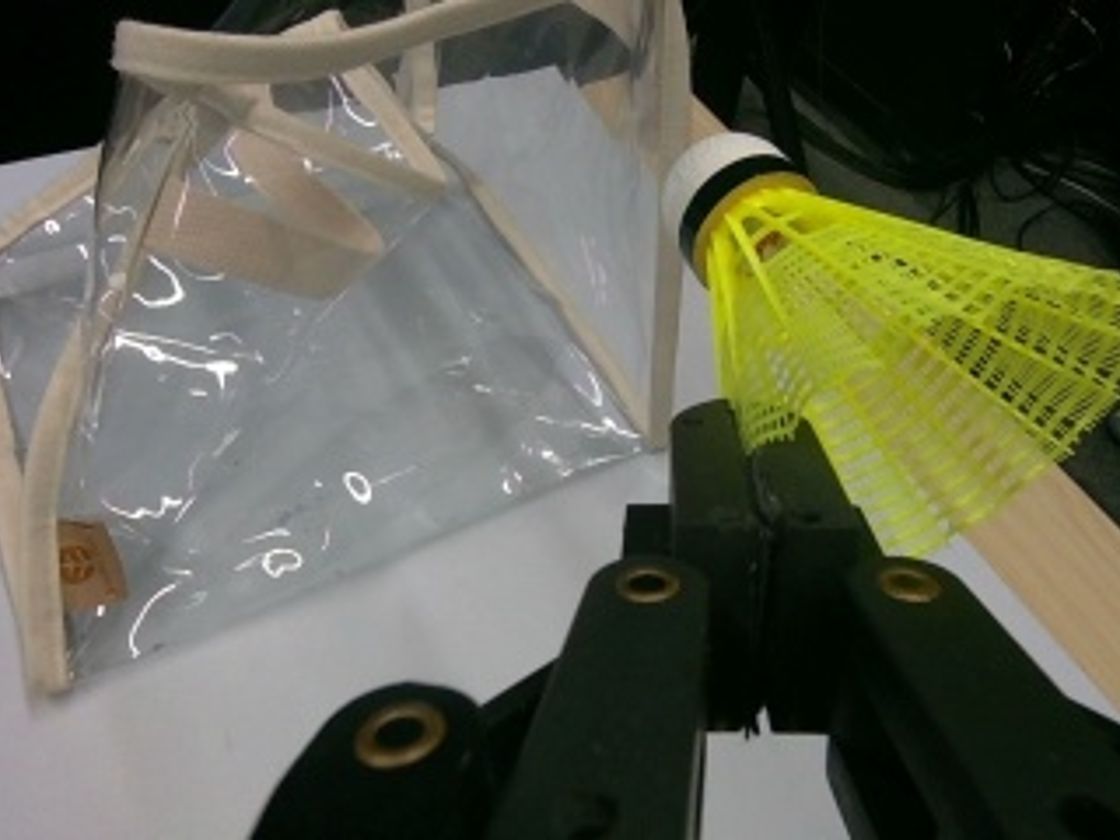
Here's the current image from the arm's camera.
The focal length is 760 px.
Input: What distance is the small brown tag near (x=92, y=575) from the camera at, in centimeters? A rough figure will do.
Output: The camera sees the small brown tag near (x=92, y=575) at a depth of 26 cm.
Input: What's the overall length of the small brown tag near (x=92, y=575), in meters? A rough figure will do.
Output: The actual length of the small brown tag near (x=92, y=575) is close to 0.03 m.
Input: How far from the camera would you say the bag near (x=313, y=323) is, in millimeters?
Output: The z-distance from the camera to the bag near (x=313, y=323) is 364 mm.
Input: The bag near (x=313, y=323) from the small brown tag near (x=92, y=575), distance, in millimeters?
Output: The distance from the bag near (x=313, y=323) to the small brown tag near (x=92, y=575) is 146 mm.
